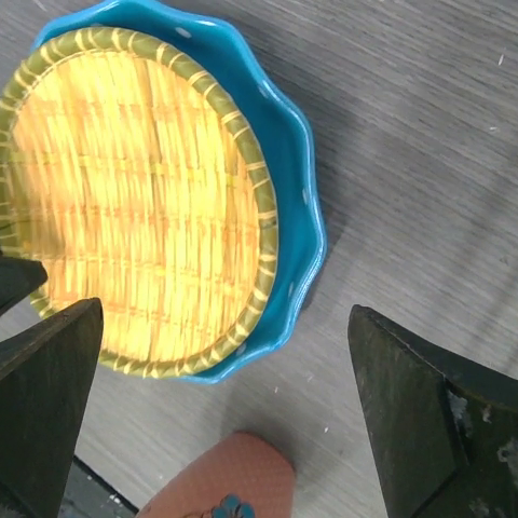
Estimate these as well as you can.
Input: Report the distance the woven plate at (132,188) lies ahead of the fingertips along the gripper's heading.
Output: Close to 100 millimeters.
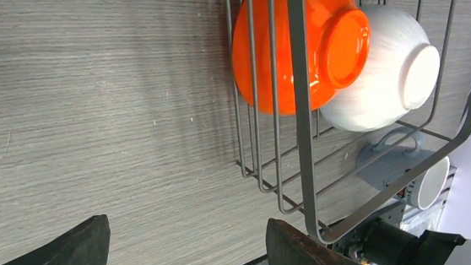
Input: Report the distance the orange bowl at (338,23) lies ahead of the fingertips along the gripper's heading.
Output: Close to 144 millimeters.
